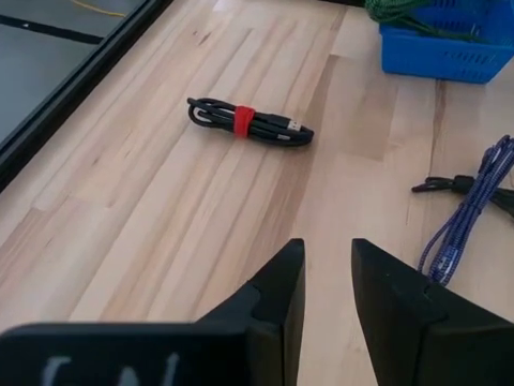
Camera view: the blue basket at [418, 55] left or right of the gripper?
right
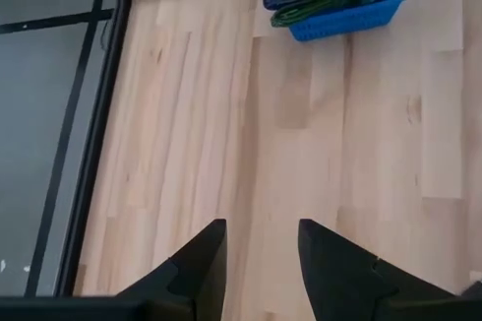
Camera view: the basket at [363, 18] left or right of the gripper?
right
